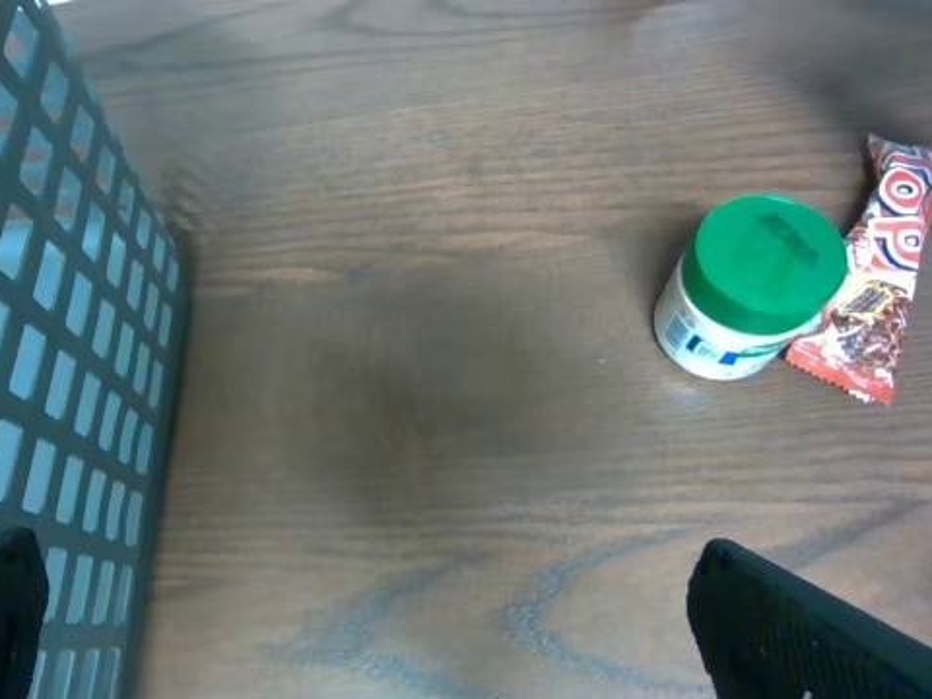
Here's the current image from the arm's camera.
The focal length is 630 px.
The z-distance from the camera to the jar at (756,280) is 28.6 cm.
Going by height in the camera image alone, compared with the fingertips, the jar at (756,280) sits higher.
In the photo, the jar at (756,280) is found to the right of the gripper.
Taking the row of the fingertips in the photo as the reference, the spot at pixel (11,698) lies below it.
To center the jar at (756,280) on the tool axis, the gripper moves 17.2 cm to the right and 2.5 cm down.
